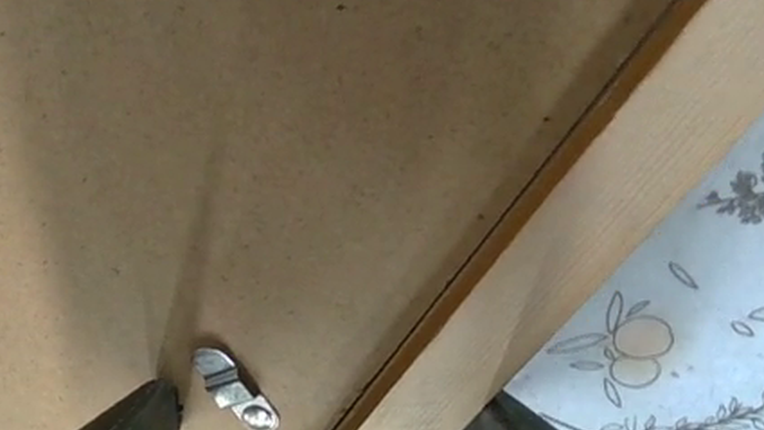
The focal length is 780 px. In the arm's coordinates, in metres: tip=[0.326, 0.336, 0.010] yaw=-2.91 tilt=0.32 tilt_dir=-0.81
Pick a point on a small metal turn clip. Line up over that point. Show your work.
Small metal turn clip: at (234, 387)
Where the gripper would land: (315, 394)
Offset right in the image ≈ -0.014 m
Offset up in the image ≈ 0.004 m
Image right, in the arm's axes = (cos(yaw), sin(yaw)) = (cos(-2.91), sin(-2.91)) = (-0.973, -0.230)
Image up, in the arm's axes = (-sin(yaw), cos(yaw)) = (0.230, -0.973)
Move = offset right × image right + offset up × image up = -0.014 × (-0.973, -0.230) + 0.004 × (0.230, -0.973) = (0.015, -0.001) m
Target = tip + move = (0.326, 0.336) + (0.015, -0.001) = (0.341, 0.335) m
Distance to move = √(0.015² + (-0.001)²) = 0.015 m
Lined up before moving (within 0.02 m)? 0.015 < 0.02, so yes
